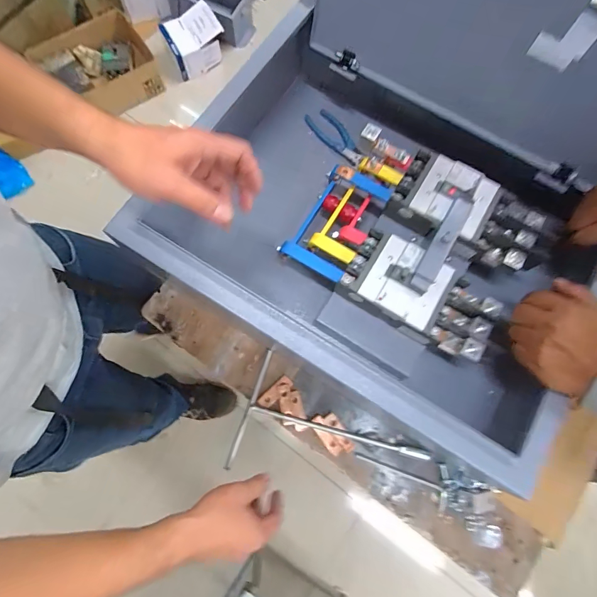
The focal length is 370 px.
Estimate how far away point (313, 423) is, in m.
0.538
